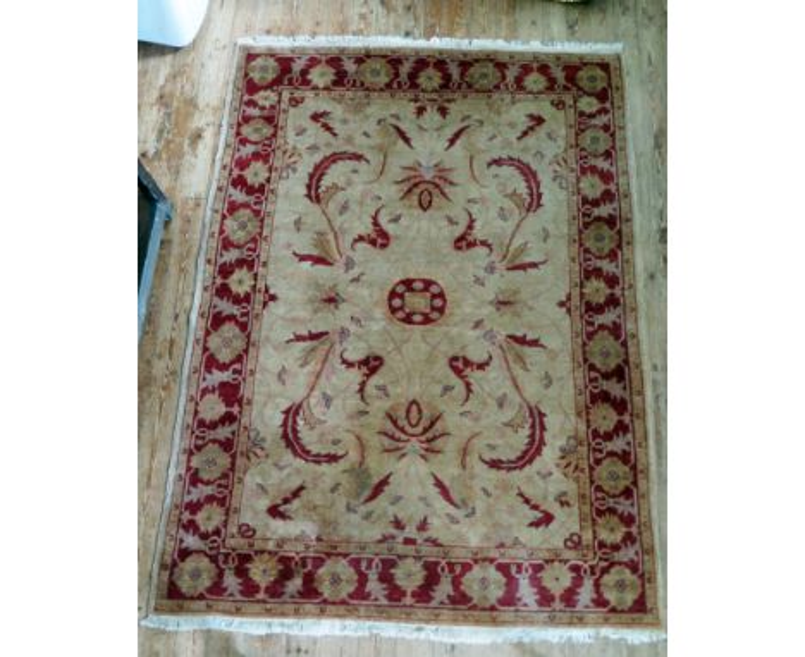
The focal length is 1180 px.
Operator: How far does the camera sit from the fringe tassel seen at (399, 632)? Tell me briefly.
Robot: Around 13.2 ft.
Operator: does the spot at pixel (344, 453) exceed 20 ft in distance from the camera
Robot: No
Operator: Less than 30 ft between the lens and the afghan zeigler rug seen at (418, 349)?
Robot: Yes
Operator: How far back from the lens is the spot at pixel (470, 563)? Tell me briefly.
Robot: Approximately 13.5 ft.
